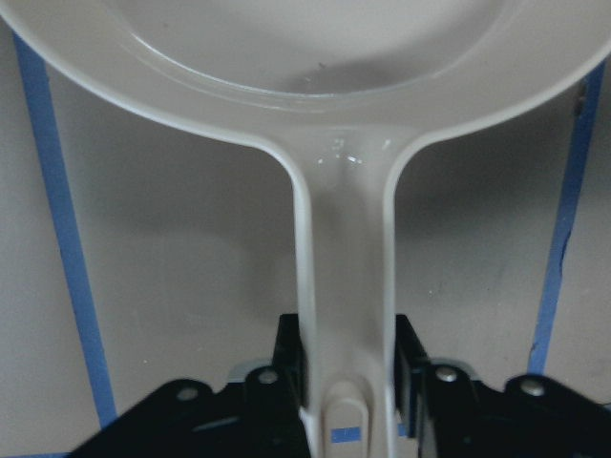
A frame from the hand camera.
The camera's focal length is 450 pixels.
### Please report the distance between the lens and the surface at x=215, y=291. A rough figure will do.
9 inches

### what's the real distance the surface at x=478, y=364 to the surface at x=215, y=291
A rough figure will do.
6 inches

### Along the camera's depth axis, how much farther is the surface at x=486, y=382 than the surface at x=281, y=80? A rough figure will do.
3 inches

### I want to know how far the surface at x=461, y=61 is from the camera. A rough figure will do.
7 inches

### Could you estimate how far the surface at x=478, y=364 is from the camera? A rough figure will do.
10 inches

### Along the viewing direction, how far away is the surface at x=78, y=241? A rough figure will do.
8 inches

